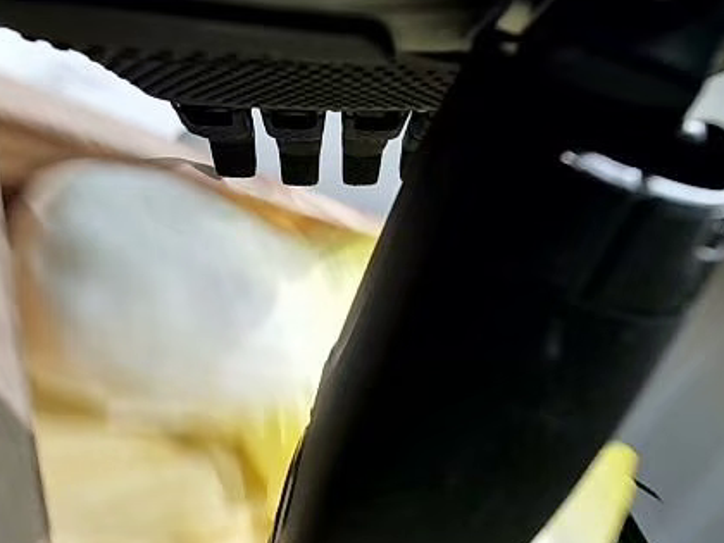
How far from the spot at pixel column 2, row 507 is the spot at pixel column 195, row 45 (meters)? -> Roughly 0.092 metres.
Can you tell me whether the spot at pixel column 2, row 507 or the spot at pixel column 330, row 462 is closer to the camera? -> The closer one is the spot at pixel column 330, row 462.
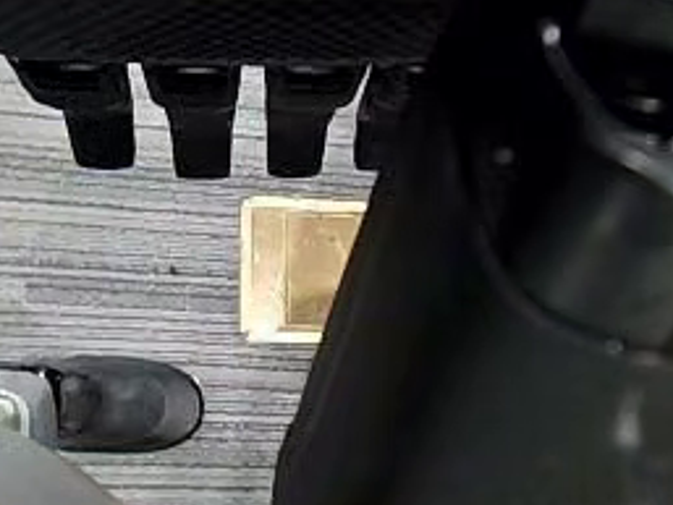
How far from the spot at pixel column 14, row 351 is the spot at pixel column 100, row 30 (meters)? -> Roughly 0.510 metres.
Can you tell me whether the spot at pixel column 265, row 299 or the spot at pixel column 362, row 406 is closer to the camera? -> The closer one is the spot at pixel column 362, row 406.
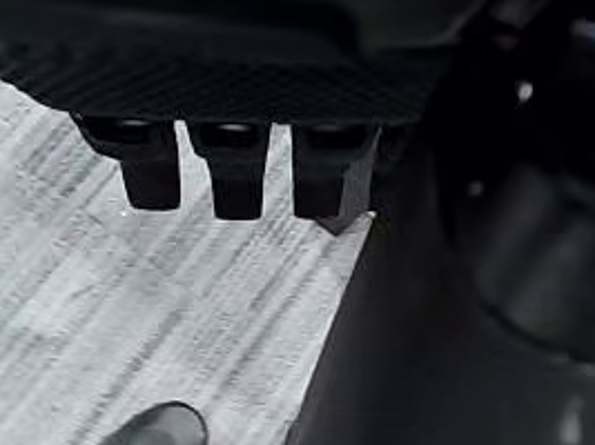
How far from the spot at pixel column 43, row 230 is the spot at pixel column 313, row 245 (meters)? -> Roughly 0.241 metres.
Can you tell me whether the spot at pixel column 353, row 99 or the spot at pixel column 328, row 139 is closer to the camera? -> The closer one is the spot at pixel column 353, row 99.
